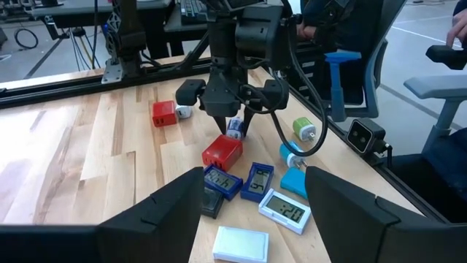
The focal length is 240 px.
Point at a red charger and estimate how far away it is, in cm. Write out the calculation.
Location: (222, 152)
Opposite edges: (212, 164), (236, 139)
Size in the image = √((236 - 212)² + (164 - 139)²) = 35 px
Real size ≈ 5.9 cm
Distance = focal length · real size / size in the image = 240 · 5.9 / 35 = 40.5 cm
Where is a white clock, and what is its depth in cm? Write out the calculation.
Location: (283, 212)
Opposite edges: (262, 199), (308, 222)
Size in the image = √((308 - 262)² + (222 - 199)²) = 51 px
Real size ≈ 6.3 cm
Distance = focal length · real size / size in the image = 240 · 6.3 / 51 = 29.6 cm
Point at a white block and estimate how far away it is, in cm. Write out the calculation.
Location: (239, 243)
Opposite edges: (214, 242), (268, 250)
Size in the image = √((268 - 214)² + (250 - 242)²) = 55 px
Real size ≈ 6.2 cm
Distance = focal length · real size / size in the image = 240 · 6.2 / 55 = 27.1 cm
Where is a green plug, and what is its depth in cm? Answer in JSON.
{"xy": [303, 129], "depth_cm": 41.7}
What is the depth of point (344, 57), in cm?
94.1
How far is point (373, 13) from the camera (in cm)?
95.6
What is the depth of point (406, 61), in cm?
261.4
